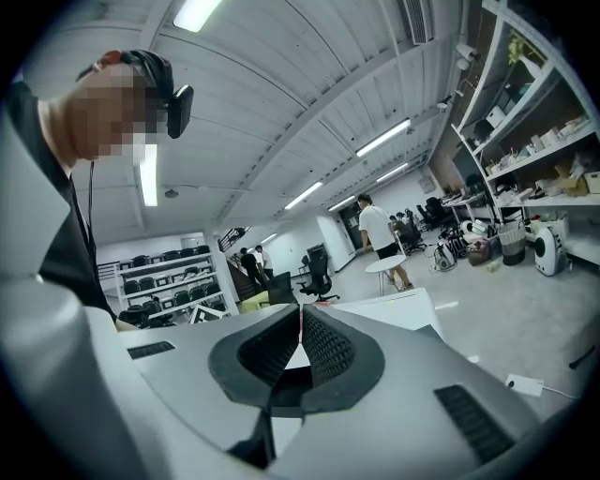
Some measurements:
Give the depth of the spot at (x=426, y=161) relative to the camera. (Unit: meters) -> 3.901
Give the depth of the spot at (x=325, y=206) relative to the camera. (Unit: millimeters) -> 5375
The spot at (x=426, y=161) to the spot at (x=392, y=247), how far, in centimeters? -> 476.2
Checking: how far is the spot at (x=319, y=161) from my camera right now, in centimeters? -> 305.7
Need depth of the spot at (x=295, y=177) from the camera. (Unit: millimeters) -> 3364
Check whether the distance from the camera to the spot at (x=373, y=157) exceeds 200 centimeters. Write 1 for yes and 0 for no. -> 1
